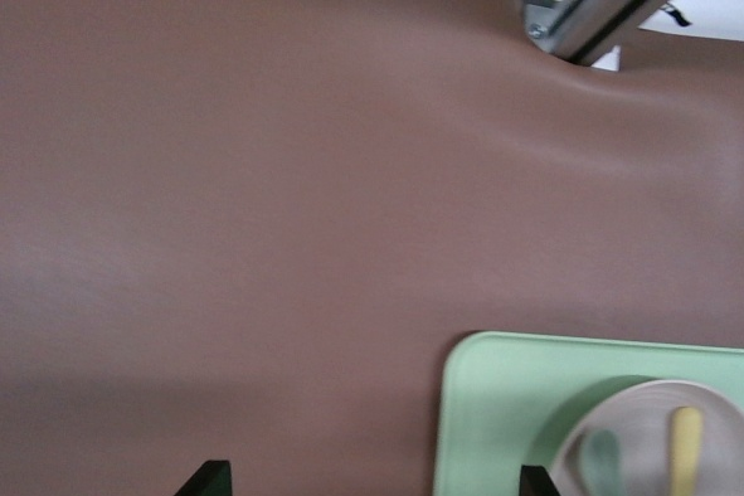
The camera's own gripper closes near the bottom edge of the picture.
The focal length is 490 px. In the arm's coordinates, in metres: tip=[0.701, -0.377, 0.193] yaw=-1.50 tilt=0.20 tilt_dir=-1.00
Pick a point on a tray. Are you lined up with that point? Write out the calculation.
Tray: at (516, 389)
Where the gripper would land: (346, 396)
Error right in the image ≈ 0.130 m
Error up in the image ≈ 0.000 m
Image right, in the arm's axes = (cos(yaw), sin(yaw)) = (cos(-1.50), sin(-1.50)) = (0.071, -0.997)
Image up, in the arm's axes = (-sin(yaw), cos(yaw)) = (0.997, 0.071)
Move = error right × image right + error up × image up = 0.130 × (0.071, -0.997) + 0.000 × (0.997, 0.071) = (0.009, -0.130) m
New position = tip + move = (0.701, -0.377) + (0.009, -0.130) = (0.710, -0.507) m
Distance to move = √(0.009² + (-0.130)²) = 0.130 m
Lined up (within 0.02 m)? 0.130 ≥ 0.02, so no
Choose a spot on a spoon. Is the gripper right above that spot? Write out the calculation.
Spoon: at (599, 450)
Where the gripper would land: (346, 396)
Error right in the image ≈ 0.194 m
Error up in the image ≈ -0.049 m
Image right, in the arm's axes = (cos(yaw), sin(yaw)) = (cos(-1.50), sin(-1.50)) = (0.071, -0.997)
Image up, in the arm's axes = (-sin(yaw), cos(yaw)) = (0.997, 0.071)
Move = error right × image right + error up × image up = 0.194 × (0.071, -0.997) + (-0.049) × (0.997, 0.071) = (-0.035, -0.197) m
New position = tip + move = (0.701, -0.377) + (-0.035, -0.197) = (0.666, -0.574) m
Distance to move = √((-0.035)² + (-0.197)²) = 0.200 m
Lined up (within 0.02 m)? 0.200 ≥ 0.02, so no
